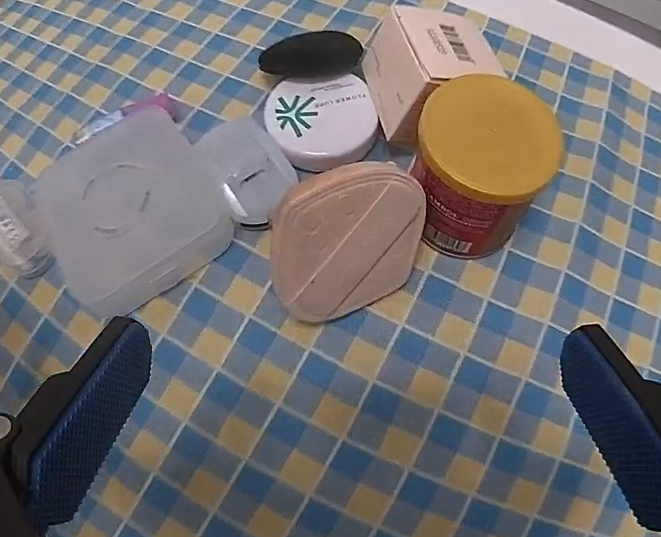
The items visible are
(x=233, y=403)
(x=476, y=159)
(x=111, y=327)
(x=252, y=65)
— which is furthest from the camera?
(x=252, y=65)

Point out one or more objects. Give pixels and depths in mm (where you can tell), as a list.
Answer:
- white round compact (320, 119): 227 mm
- beige wedge-shaped case (342, 240): 179 mm
- clear square box (133, 216)
- yellow-lidded red can (484, 152): 166 mm
- beige carton (429, 54): 192 mm

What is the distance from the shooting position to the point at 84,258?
0.19 m

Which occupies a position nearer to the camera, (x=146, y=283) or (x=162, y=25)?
(x=146, y=283)

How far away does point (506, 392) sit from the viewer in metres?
0.20

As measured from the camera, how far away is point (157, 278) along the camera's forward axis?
0.20 meters

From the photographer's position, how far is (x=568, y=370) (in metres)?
0.10

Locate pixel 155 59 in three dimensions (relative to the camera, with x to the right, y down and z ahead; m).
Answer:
(-0.108, -0.123, 0.266)

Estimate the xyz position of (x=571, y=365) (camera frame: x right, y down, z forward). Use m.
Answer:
(0.054, 0.024, 0.102)

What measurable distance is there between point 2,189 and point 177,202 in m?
0.11

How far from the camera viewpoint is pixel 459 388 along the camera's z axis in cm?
19.7

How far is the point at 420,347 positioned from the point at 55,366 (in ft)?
0.55

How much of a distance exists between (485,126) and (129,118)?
165 mm

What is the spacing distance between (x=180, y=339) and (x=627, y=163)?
246mm

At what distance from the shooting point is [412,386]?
19.8 cm

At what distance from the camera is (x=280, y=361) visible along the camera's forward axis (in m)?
0.20

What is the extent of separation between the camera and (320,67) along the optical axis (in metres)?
0.24

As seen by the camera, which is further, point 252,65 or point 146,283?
point 252,65
